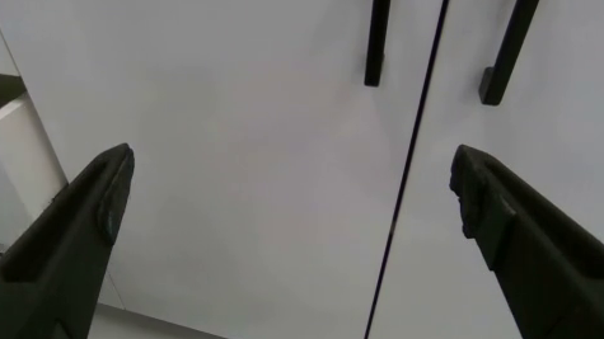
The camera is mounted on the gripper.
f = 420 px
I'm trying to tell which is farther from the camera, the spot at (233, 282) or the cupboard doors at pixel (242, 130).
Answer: spot at (233, 282)
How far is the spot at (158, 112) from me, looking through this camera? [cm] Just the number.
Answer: 39.2
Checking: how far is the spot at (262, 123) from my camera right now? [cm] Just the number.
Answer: 37.5
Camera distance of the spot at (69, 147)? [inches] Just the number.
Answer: 17.9
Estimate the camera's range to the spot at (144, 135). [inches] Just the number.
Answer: 16.4
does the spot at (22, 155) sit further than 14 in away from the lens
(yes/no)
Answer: Yes
